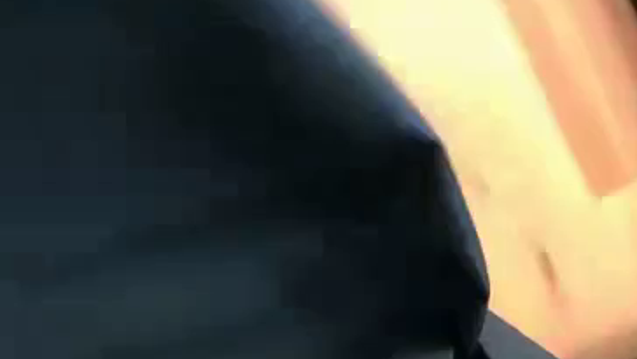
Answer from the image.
Query: Which lies at a shorter distance from the camera: the point at x=599, y=16 or the point at x=65, y=190?
Result: Should be the point at x=65, y=190.
Query: Need the farther of the point at x=473, y=58 and the point at x=286, y=323 from the camera.
Result: The point at x=473, y=58 sits farther back.
Query: Find the depth of the point at x=140, y=216.
Result: Approximately 0.179 m.
Query: How far away does the point at x=175, y=265 sit from the point where this was shot?
Result: That's 0.171 m.
Query: Depth of the point at x=189, y=235 from the viewer?
Result: Close to 0.172 m.
Query: Give the 3D distance separating the point at x=140, y=216 and the point at x=286, y=323.
Result: Estimated: 0.056 m.
